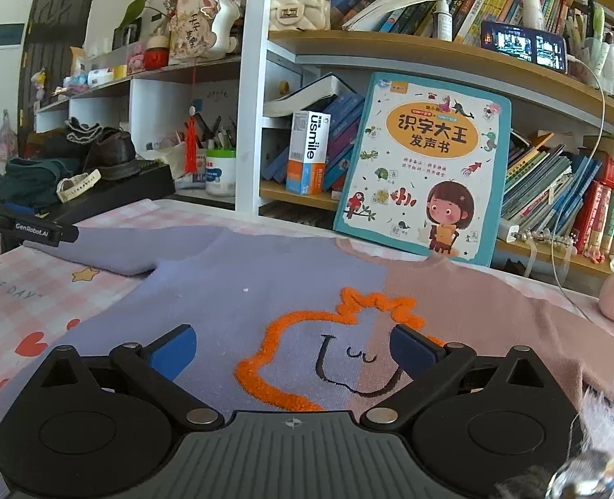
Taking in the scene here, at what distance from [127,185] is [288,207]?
1.043 feet

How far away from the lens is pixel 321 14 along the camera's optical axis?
1.299 ft

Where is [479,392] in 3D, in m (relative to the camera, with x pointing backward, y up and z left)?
(-0.059, -0.033, -0.042)

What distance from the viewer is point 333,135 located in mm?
523

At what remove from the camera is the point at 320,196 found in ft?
1.692

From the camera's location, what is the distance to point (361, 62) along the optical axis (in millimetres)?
495

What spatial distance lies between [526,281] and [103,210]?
70.6 centimetres

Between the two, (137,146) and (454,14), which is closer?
(454,14)

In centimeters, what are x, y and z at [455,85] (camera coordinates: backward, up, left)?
(-39.7, 26.3, -24.1)

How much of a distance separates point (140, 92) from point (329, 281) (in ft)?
2.386

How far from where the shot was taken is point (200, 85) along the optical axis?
0.808 metres

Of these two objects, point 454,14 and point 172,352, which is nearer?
point 172,352

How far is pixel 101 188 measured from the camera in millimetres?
468

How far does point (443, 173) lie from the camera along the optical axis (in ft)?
1.335

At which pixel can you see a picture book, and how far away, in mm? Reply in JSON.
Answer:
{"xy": [424, 166], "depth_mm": 417}

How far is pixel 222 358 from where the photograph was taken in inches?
7.17

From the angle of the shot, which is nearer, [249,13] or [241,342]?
[241,342]

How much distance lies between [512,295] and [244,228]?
37.8 cm
